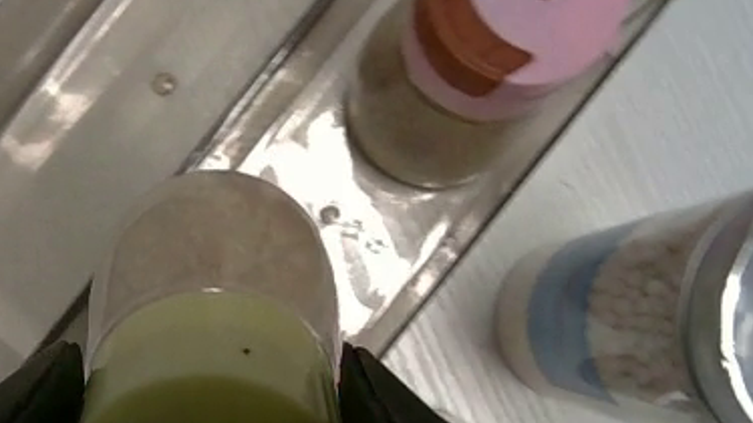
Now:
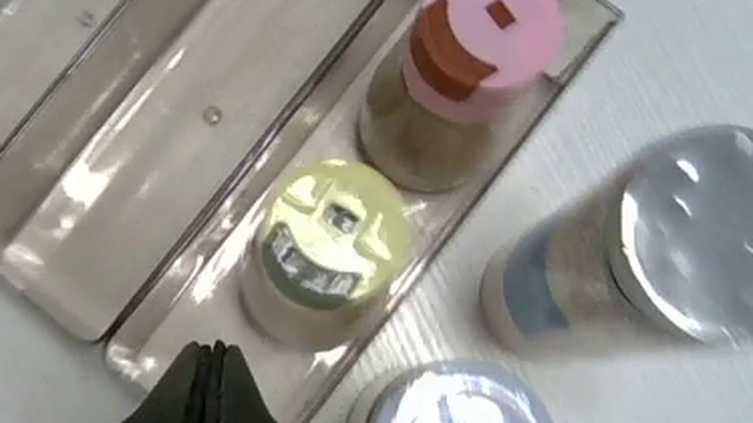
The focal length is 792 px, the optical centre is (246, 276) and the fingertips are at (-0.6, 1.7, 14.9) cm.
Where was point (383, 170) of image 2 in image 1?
[373, 155]
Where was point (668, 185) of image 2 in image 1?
out of view
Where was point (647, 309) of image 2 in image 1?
out of view
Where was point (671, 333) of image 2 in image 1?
out of view
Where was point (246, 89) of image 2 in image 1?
[207, 50]
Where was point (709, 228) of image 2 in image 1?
out of view
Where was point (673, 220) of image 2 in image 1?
out of view
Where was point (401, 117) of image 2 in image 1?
[402, 99]
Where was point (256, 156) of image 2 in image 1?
[217, 137]
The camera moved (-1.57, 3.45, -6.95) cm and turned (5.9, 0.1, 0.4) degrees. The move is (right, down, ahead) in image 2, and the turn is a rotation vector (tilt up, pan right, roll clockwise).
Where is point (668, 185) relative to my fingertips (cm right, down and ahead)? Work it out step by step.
Match in image 1: out of view, so can't triangulate
Depth ≈ 20.6 cm
Right of the camera = (x - centre x) · depth / focal length = (668 - 246) · 20.6 / 792 = 11.0 cm
Down from the camera = (y - centre y) · depth / focal length = (185 - 276) · 20.6 / 792 = -2.4 cm
Offset = (right, down, depth) - fingertips = (11.0, -2.4, 20.6) - (-0.6, 1.7, 14.9) = (11.6, -4.1, 5.7) cm
Is that point where the fingertips would close? no
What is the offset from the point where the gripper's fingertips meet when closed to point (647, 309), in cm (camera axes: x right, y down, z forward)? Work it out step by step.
Match in image 1: out of view, so can't triangulate
Depth ≈ 20.8 cm
Right of the camera = (x - centre x) · depth / focal length = (647 - 246) · 20.8 / 792 = 10.5 cm
Down from the camera = (y - centre y) · depth / focal length = (309 - 276) · 20.8 / 792 = 0.9 cm
Offset = (right, down, depth) - fingertips = (10.5, 0.9, 20.8) - (-0.6, 1.7, 14.9) = (11.1, -0.8, 5.9) cm
Is that point where the fingertips would close? no
